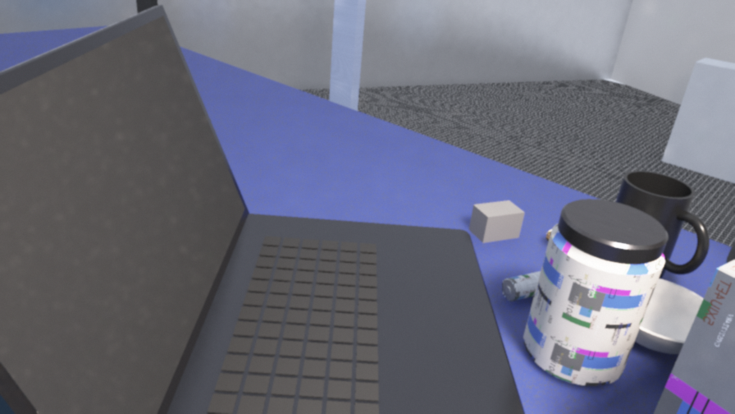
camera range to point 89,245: 324 millimetres
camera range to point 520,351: 461 millimetres
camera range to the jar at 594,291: 390 millimetres
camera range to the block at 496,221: 607 millimetres
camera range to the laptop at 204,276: 462 millimetres
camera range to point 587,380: 422 millimetres
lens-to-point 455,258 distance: 559 millimetres
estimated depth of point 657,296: 520 millimetres
